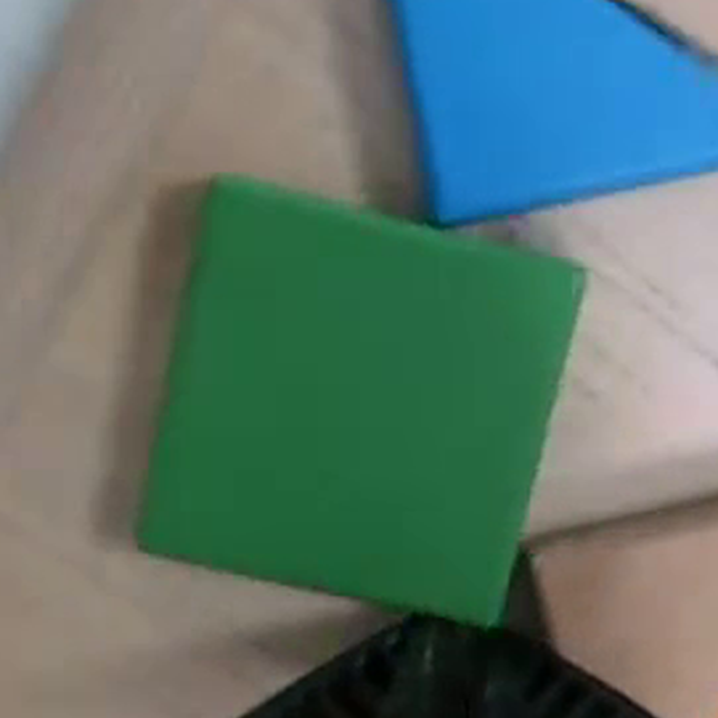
Q: Supposing the image were spun a quarter turn twice, would the green square located at x=361, y=401 lie to the left or right of the light blue triangle located at x=541, y=56?
A: right
Q: If the photo were rotated 180 degrees, would the light blue triangle located at x=541, y=56 be to the right or left of the green square located at x=361, y=401?
A: left
